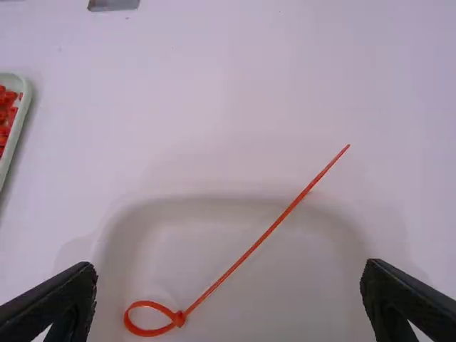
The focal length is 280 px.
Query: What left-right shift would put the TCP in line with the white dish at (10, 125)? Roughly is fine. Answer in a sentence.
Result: The lateral shift required before the jaws line up with the white dish at (10, 125) is 22 cm to the left.
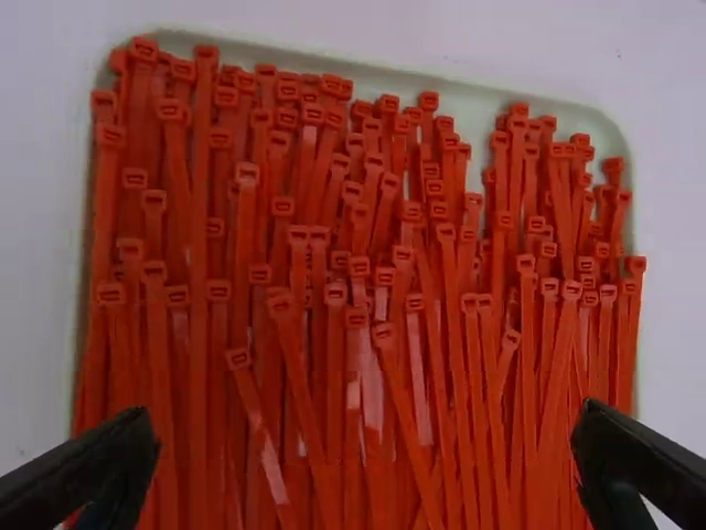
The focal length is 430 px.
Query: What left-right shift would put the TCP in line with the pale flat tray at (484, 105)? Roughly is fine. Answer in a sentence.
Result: The lateral shift required before the jaws line up with the pale flat tray at (484, 105) is 6 cm to the right.
